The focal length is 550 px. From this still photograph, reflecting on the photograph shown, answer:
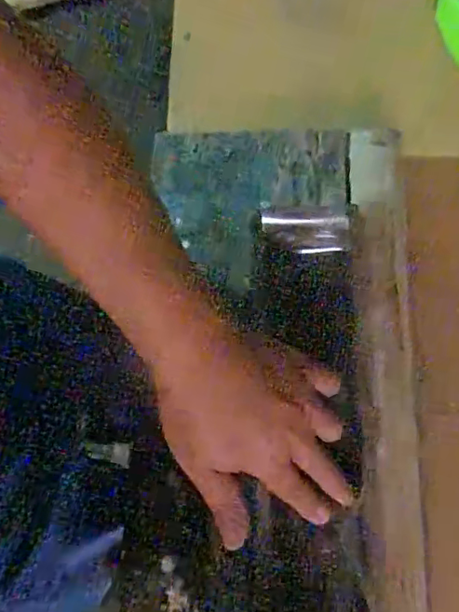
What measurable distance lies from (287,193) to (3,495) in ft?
1.003

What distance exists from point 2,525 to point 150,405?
11.8cm

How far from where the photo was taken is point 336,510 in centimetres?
40.1

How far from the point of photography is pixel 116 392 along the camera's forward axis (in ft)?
1.293

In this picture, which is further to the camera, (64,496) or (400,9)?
(400,9)

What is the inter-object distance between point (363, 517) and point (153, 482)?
155 mm

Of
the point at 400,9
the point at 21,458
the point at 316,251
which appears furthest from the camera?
the point at 400,9

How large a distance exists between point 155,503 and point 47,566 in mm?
78

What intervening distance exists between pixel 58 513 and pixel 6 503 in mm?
34

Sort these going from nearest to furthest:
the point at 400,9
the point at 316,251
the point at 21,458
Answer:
the point at 21,458 → the point at 316,251 → the point at 400,9

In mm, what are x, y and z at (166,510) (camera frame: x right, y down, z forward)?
(-44, 149, 409)

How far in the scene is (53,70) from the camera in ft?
1.005

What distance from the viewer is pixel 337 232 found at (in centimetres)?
43.0

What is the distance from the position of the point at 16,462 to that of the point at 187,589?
0.149 meters

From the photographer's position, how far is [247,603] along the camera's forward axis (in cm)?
39.6

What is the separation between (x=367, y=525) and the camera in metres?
0.394

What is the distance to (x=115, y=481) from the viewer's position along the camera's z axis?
1.327 feet

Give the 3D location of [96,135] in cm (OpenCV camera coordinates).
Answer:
(-7.9, -10.3, 34.3)

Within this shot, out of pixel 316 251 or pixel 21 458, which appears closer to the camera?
pixel 21 458

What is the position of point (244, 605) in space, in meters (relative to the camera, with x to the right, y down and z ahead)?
(0.012, 0.214, 0.396)

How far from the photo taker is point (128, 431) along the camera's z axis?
0.402 meters

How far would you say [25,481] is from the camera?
38.5 centimetres
